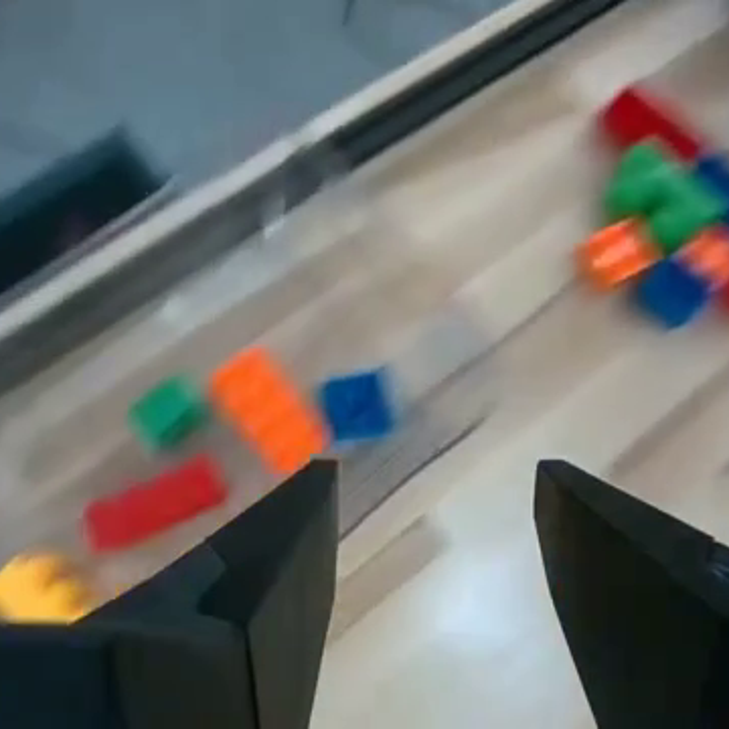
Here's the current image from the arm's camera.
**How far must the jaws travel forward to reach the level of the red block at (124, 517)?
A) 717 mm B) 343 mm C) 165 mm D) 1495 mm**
C

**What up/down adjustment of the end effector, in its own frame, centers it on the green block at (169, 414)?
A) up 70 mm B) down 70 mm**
B

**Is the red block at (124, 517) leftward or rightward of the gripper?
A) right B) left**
B

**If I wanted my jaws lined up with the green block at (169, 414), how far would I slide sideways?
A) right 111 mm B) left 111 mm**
B

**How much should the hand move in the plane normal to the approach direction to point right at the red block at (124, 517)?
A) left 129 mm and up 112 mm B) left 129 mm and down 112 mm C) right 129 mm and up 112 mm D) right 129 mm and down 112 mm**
B

